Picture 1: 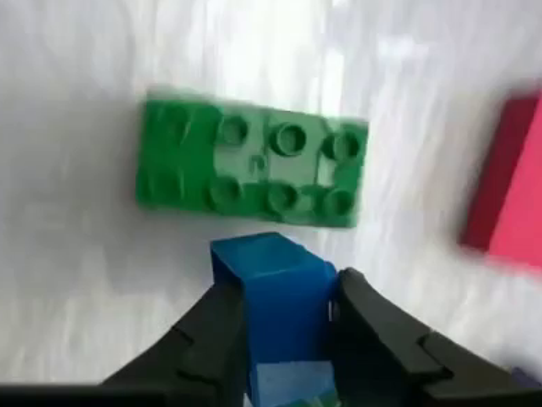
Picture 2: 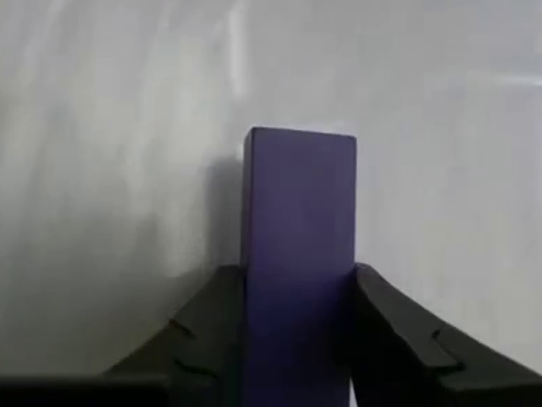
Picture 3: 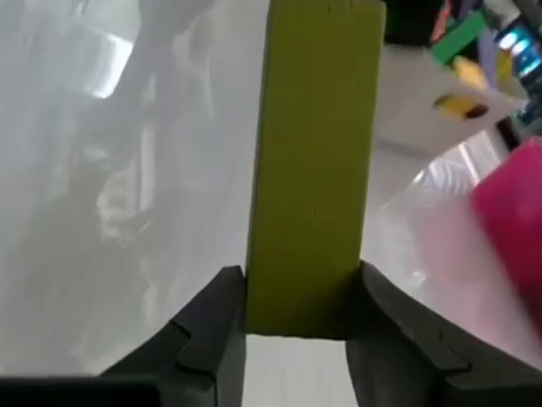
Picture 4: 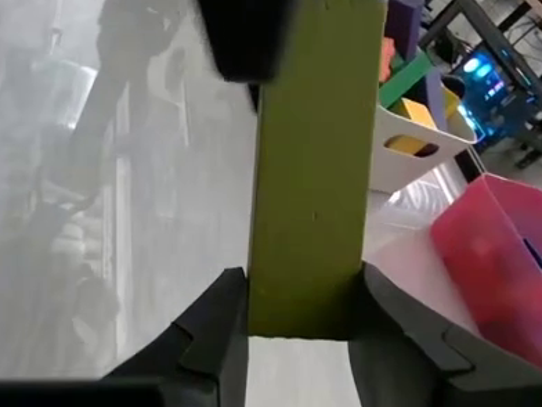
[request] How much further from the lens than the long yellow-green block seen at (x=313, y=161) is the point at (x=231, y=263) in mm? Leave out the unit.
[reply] 173
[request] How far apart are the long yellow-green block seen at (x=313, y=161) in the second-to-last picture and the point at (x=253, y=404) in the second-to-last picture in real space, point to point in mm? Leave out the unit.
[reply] 144
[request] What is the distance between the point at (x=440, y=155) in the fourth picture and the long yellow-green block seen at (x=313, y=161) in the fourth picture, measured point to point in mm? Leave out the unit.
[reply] 315
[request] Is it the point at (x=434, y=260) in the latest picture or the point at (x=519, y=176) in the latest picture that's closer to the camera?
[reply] point at (x=434, y=260) in the latest picture
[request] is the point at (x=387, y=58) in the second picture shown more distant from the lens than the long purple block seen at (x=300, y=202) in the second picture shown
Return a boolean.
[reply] True
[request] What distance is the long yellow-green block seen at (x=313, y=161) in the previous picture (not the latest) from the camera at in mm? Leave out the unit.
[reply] 94
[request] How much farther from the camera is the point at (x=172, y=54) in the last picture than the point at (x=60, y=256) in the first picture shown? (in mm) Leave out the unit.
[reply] 229
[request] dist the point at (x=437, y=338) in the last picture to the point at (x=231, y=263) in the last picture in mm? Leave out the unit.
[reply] 203
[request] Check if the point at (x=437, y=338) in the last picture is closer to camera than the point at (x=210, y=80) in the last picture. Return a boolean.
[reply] True
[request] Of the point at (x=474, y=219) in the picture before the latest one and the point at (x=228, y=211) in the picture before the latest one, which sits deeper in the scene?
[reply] point at (x=474, y=219) in the picture before the latest one
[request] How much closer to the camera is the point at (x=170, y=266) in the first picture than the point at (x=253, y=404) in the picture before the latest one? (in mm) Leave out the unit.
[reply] 57
